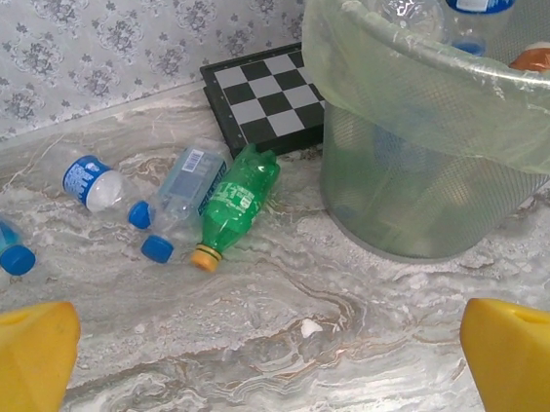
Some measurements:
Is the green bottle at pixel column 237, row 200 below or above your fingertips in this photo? above
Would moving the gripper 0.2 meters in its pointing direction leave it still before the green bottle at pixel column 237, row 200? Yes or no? yes
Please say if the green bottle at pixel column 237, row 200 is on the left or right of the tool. left
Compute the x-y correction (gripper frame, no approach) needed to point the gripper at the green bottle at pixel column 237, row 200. left 0.032 meters, down 0.133 meters
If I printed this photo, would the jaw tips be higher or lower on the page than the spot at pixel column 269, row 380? higher
